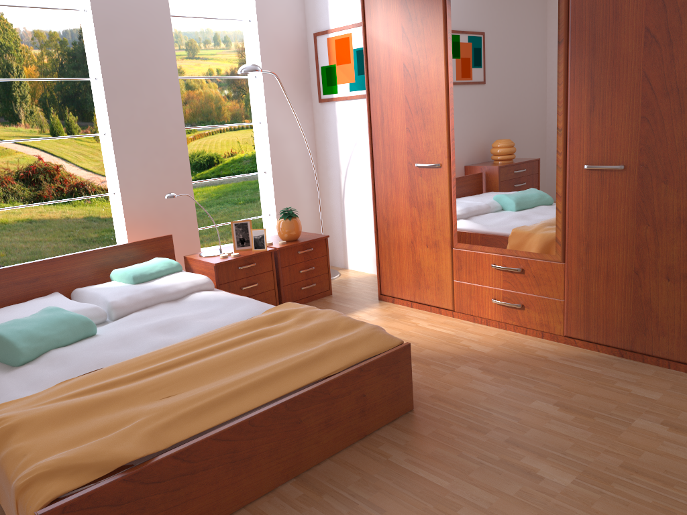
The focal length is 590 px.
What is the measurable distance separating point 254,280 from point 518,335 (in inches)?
63.4

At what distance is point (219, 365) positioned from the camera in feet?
7.34

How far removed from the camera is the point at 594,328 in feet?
9.54

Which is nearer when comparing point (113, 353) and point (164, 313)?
point (113, 353)

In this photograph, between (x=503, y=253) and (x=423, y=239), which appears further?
(x=423, y=239)

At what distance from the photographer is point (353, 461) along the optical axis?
2147 mm

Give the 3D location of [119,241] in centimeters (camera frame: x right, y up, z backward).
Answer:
(-149, 11, -396)

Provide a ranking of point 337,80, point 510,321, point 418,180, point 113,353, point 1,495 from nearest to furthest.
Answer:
point 1,495 < point 113,353 < point 510,321 < point 418,180 < point 337,80

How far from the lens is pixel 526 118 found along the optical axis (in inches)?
115

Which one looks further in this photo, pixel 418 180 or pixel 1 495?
pixel 418 180

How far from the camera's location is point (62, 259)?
11.0ft

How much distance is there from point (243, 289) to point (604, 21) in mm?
2384

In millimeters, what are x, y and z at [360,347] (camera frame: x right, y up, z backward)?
(68, -358, -2359)

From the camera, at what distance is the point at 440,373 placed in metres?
2.81

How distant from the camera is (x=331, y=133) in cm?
466

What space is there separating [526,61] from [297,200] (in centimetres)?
232

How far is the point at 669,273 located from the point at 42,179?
5.05m

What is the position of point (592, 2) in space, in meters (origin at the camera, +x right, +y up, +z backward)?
(1.09, 1.11, -2.60)

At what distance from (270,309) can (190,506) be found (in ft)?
3.87

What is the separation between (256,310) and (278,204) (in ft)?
6.10

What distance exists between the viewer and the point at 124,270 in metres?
3.33

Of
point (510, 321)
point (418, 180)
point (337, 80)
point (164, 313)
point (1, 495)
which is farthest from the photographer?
point (337, 80)

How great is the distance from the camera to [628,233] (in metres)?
2.69
